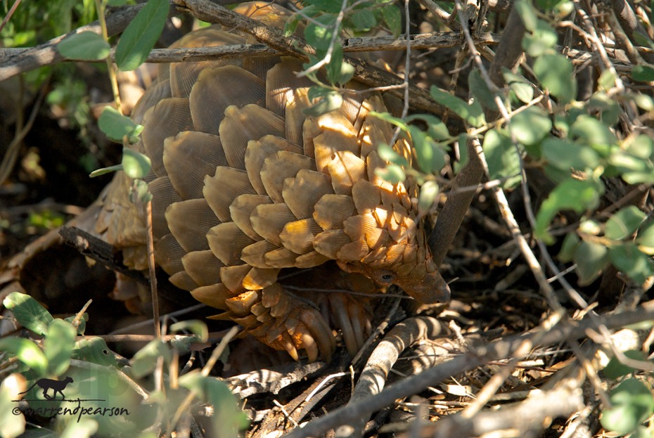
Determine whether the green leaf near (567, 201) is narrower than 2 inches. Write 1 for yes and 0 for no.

1

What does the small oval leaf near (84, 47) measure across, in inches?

0.8

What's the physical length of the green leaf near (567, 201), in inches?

1.8

